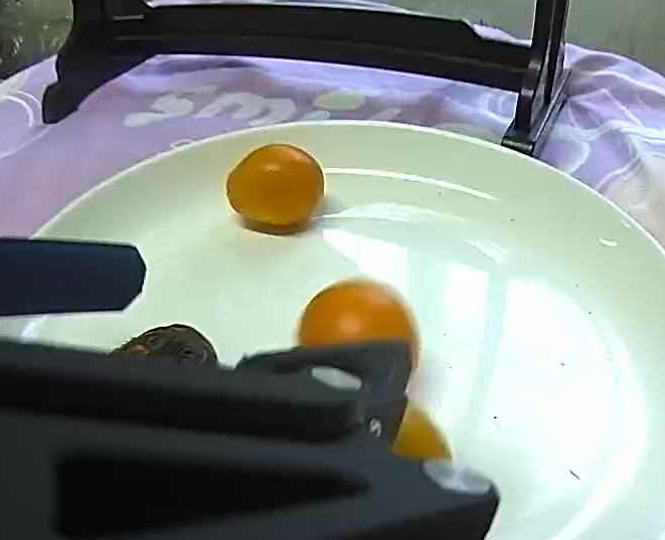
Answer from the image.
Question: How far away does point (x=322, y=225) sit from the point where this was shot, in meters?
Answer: About 0.279 meters

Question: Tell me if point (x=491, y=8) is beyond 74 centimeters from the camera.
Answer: Yep

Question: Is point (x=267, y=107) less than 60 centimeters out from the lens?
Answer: Yep

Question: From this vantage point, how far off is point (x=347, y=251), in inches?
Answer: About 10.4 inches

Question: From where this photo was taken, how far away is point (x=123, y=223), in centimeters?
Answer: About 26.5 centimeters

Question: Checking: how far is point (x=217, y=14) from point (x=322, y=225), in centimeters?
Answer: About 24.1 centimeters

